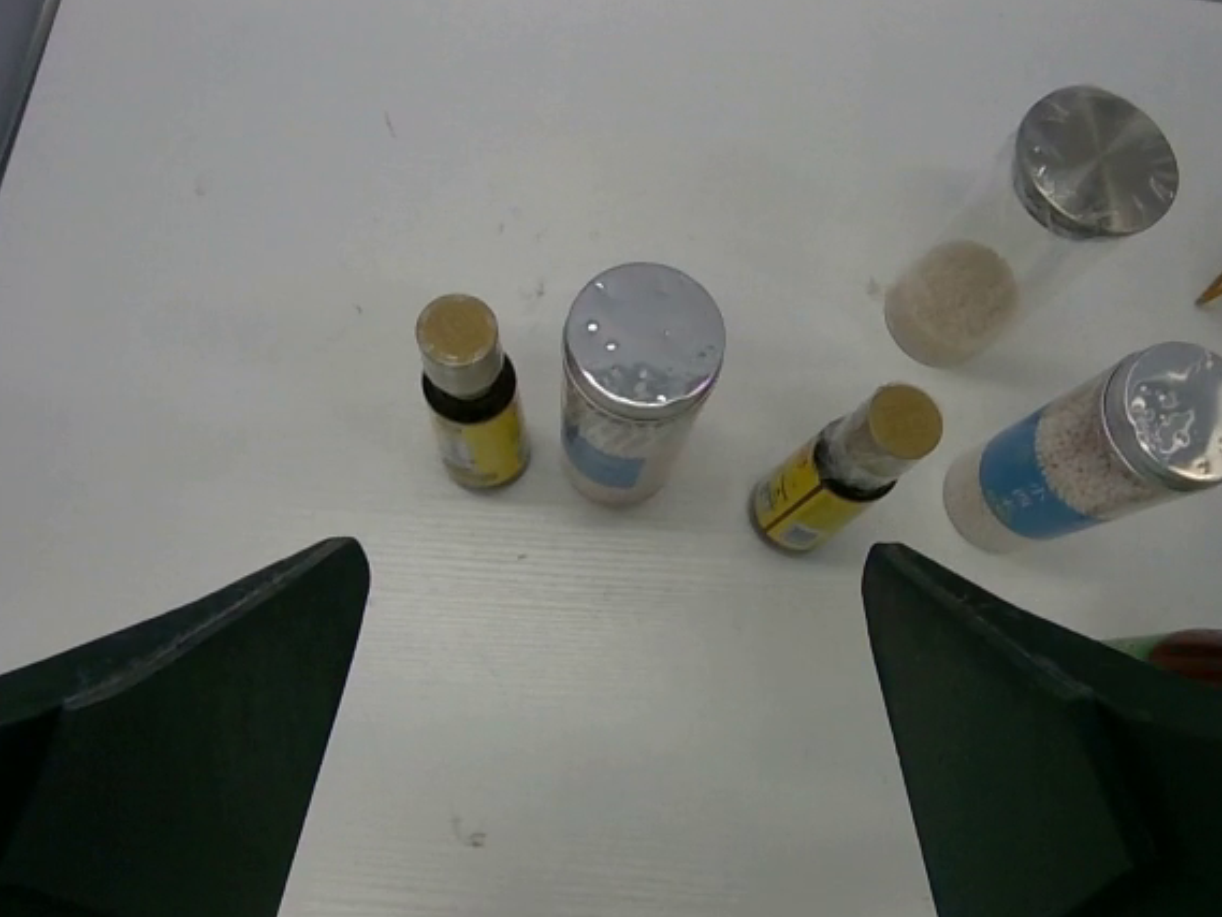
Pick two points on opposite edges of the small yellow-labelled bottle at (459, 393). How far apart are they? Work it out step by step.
Real size ≈ 3.4 cm
Edges: (428, 402), (515, 380)
Size in pixels = sqrt((515 - 428)^2 + (402 - 380)^2) = 90 px
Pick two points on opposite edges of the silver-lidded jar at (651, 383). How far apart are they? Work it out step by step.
Real size ≈ 5.2 cm
Edges: (565, 383), (714, 383)
Size in pixels = 714 - 565 = 149 px
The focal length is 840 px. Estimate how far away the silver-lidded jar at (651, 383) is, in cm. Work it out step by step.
Depth = focal length * real size / size in pixels = 840 * 5.2 / 149 = 29.3 cm
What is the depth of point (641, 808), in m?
0.386
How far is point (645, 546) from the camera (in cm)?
42.1
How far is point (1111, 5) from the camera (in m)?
0.560
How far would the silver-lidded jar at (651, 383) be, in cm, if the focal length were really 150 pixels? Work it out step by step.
Depth = focal length * real size / size in pixels = 150 * 5.2 / 149 = 5.2 cm
